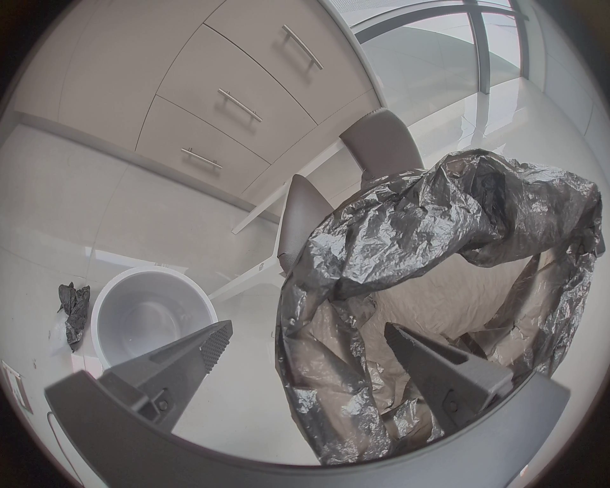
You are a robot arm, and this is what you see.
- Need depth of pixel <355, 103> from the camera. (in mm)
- 408 mm
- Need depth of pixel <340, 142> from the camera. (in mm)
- 443 mm
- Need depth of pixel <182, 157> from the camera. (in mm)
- 442 mm
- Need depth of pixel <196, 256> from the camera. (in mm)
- 542 mm
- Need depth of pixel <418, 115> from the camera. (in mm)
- 905 mm
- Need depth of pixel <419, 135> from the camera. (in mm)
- 959 mm
